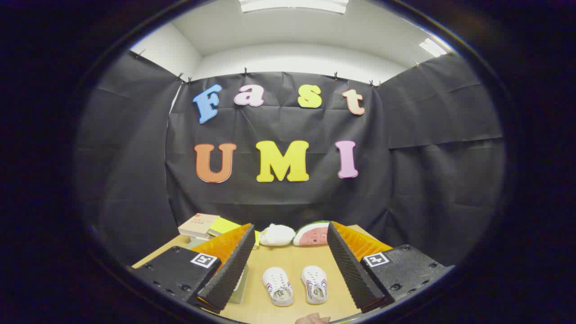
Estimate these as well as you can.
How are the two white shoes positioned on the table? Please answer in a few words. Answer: Upright, side by side
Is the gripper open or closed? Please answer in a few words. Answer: The gripper is open
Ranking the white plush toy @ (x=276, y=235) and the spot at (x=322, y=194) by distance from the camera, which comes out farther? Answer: spot at (x=322, y=194)
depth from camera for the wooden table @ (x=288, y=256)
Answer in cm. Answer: 51.4
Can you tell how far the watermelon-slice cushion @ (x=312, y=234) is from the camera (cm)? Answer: 62.3
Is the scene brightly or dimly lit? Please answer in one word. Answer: Brightly
